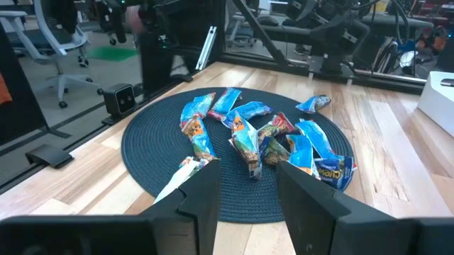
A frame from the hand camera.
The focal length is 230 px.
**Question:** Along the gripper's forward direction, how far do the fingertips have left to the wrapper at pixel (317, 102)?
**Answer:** About 0.367 m along the axis.

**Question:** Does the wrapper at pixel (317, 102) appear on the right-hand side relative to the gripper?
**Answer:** yes

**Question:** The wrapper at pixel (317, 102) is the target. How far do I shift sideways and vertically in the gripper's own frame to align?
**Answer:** It's 0.173 m to the right and 0.058 m down.

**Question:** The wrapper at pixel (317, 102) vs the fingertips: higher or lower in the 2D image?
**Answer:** In the 2D image, the wrapper at pixel (317, 102) appears higher than the fingertips.

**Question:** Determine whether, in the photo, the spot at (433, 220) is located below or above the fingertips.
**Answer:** In the photo, the spot at (433, 220) is below the fingertips.

